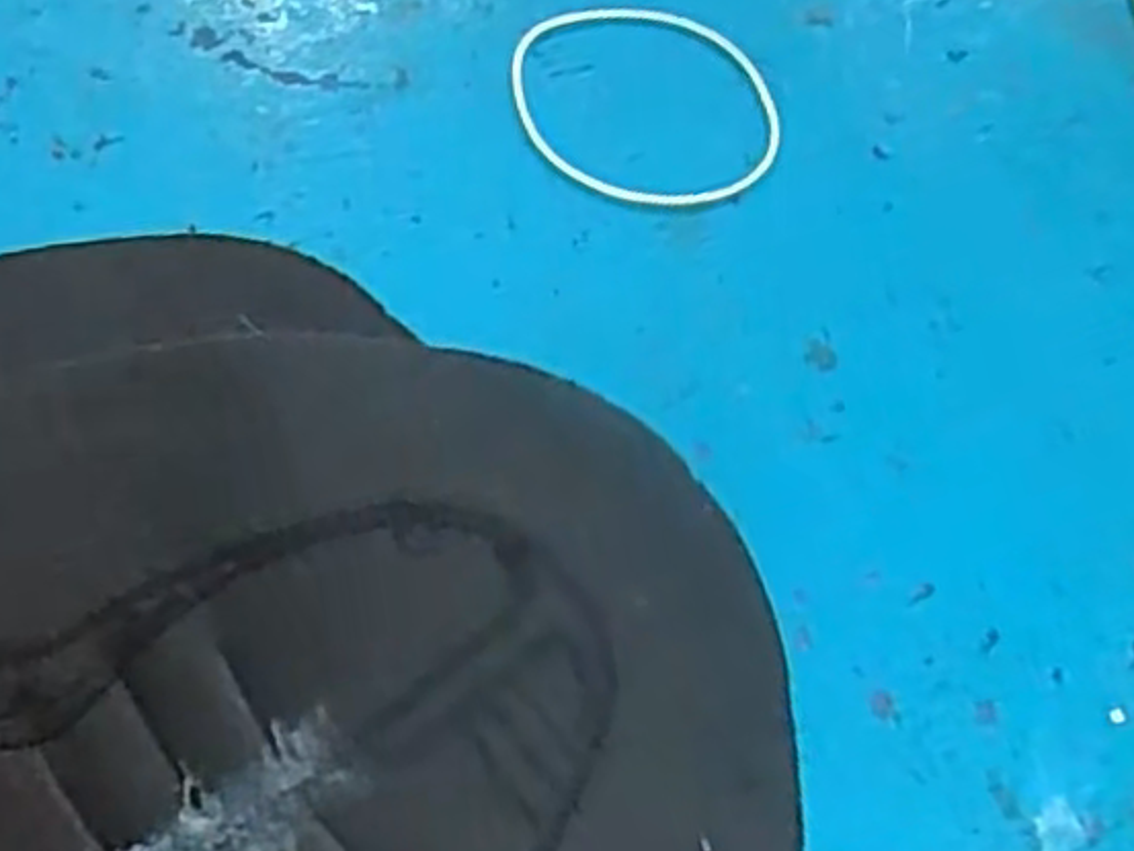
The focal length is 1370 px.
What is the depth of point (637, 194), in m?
0.30
